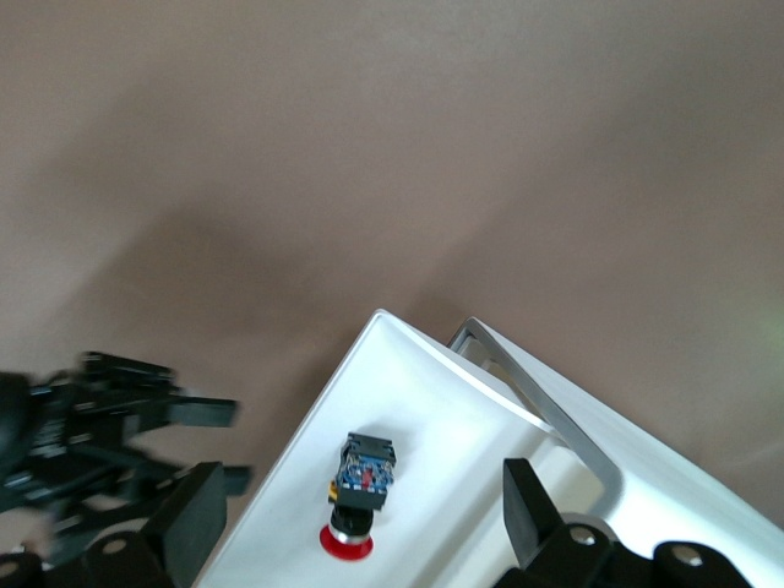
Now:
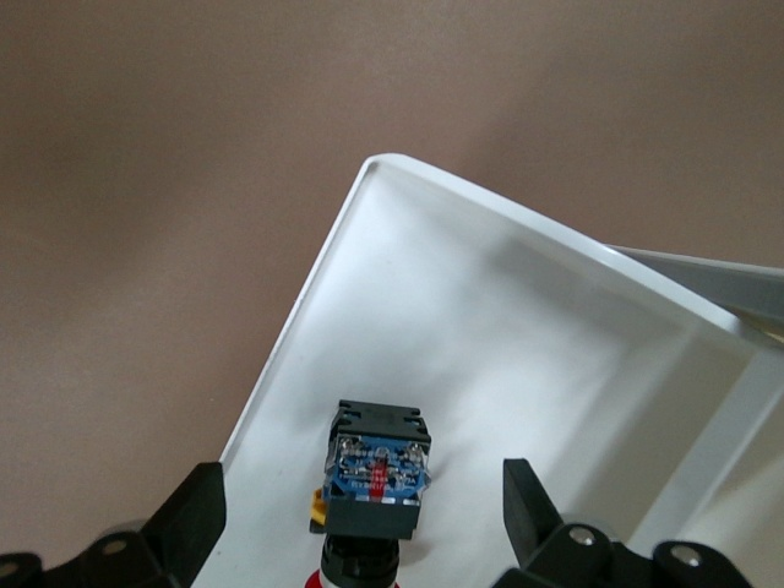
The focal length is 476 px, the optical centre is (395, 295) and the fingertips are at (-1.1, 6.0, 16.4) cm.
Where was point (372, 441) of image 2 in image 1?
[365, 458]
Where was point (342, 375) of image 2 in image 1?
[351, 418]
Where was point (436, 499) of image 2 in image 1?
[396, 491]
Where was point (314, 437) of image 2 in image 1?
[332, 450]
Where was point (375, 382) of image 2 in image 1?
[369, 420]
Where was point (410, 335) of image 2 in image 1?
[391, 401]
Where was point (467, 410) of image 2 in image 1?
[418, 443]
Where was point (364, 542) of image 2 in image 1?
[356, 510]
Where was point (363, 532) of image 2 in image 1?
[356, 505]
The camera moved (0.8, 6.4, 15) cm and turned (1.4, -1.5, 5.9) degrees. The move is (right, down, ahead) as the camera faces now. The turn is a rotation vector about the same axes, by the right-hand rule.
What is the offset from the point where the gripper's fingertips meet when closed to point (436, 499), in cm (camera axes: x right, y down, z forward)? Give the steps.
Same point in image 1: (396, 491)
Lens distortion: small
With the camera's turn undone = (396, 491) rotated by (-1.4, 1.5, -5.9) degrees = (429, 503)
Parallax in x = 429 − 436 = -7 px, too small to triangulate
Estimated depth ≈ 20.3 cm
Right of the camera = (x − centre x) × depth ÷ focal length = (436 − 395) × 20.3 ÷ 476 = 1.7 cm
Down from the camera = (y − centre y) × depth ÷ focal length = (499 − 295) × 20.3 ÷ 476 = 8.7 cm
Offset = (right, down, depth) − fingertips = (1.7, 8.7, 20.3) − (-1.1, 6.0, 16.4) = (2.8, 2.7, 3.9) cm
Is that point where the fingertips would close? no
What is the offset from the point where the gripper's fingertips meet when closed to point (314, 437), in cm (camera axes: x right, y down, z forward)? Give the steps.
Same point in image 1: (332, 450)
Lens distortion: small
With the camera's turn undone = (332, 450) rotated by (-1.4, 1.5, -5.9) degrees = (361, 468)
Parallax in x = 361 − 314 = 47 px
Pixels from centre = 361 − 395 = -34 px
Depth = (focal length × move right − pixels from centre × move ahead) ÷ parallax = (476 × 0.8 − (-34) × 15) ÷ 47 = (380.8 − (-510)) ÷ 47 = 890.8 ÷ 47 = 19.0 cm
Right of the camera = (x − centre x) × depth ÷ focal length = (314 − 395) × 19.0 ÷ 476 = -3.2 cm
Down from the camera = (y − centre y) × depth ÷ focal length = (437 − 295) × 19.0 ÷ 476 = 5.7 cm
Offset = (right, down, depth) − fingertips = (-3.2, 5.7, 19.0) − (-1.1, 6.0, 16.4) = (-2.1, -0.3, 2.6) cm
Is that point where the fingertips would close? no
